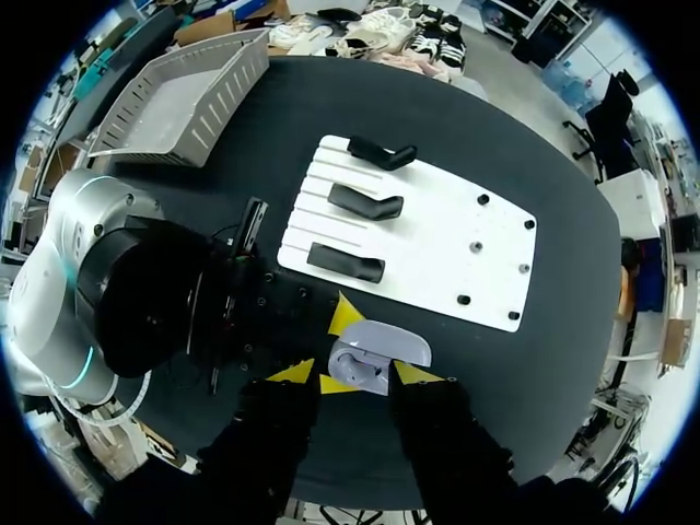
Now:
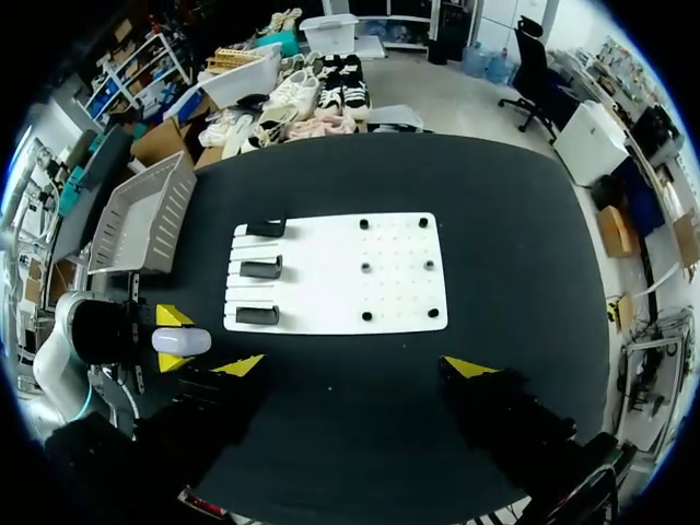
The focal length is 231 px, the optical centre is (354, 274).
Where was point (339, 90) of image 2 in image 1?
[438, 42]
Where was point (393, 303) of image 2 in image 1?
[486, 294]
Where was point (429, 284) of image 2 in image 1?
[518, 286]
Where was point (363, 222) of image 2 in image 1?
[484, 197]
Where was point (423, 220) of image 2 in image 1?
[531, 222]
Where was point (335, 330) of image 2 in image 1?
[427, 305]
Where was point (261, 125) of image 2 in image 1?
[347, 40]
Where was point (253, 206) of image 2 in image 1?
[345, 119]
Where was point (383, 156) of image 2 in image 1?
[503, 136]
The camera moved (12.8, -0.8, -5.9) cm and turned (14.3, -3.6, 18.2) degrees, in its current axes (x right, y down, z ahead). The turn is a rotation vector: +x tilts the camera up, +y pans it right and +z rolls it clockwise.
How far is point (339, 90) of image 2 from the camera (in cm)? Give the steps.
Same point in image 1: (438, 42)
Lens distortion: too large to triangulate
Estimated depth ≈ 66.2 cm
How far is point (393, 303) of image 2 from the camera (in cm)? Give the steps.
Same point in image 1: (486, 294)
Lens distortion: too large to triangulate
Estimated depth ≈ 27.7 cm
